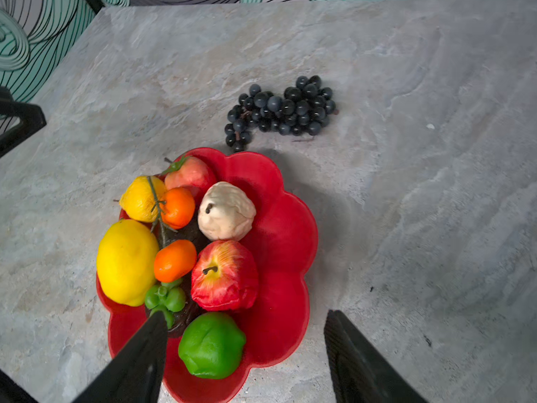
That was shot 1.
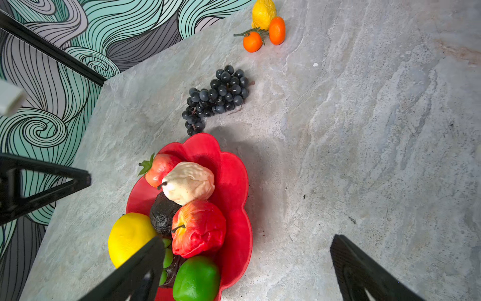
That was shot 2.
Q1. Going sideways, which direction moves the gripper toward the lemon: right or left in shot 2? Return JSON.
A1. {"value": "left"}

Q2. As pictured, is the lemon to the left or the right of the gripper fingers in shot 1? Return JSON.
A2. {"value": "left"}

